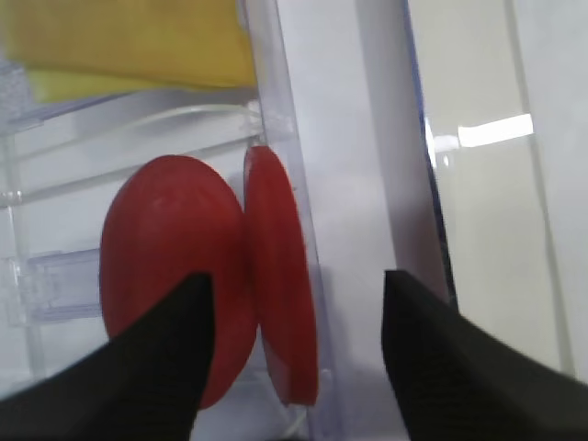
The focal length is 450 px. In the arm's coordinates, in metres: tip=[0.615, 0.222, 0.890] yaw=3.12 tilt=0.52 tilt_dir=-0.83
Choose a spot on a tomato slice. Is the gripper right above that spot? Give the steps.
Tomato slice: pixel (282, 294)
Going straight down, the gripper lands at: (299, 303)
Offset right in the picture ~ -0.004 m
Offset up in the picture ~ 0.003 m
Picture right, in the arm's axes = (cos(yaw), sin(yaw)) = (cos(3.12), sin(3.12)) = (-1.000, 0.022)
Picture up, in the arm's axes = (-sin(yaw), cos(yaw)) = (-0.022, -1.000)
Move = offset right * picture right + offset up * picture up = -0.004 * (-1.000, 0.022) + 0.003 * (-0.022, -1.000) = (0.004, -0.003) m
Target = tip + move = (0.615, 0.222) + (0.004, -0.003) = (0.619, 0.219) m
Length of the move = sqrt(0.004**2 + (-0.003)**2) = 0.005 m
Lined up (within 0.02 m)? 0.005 < 0.02, so yes
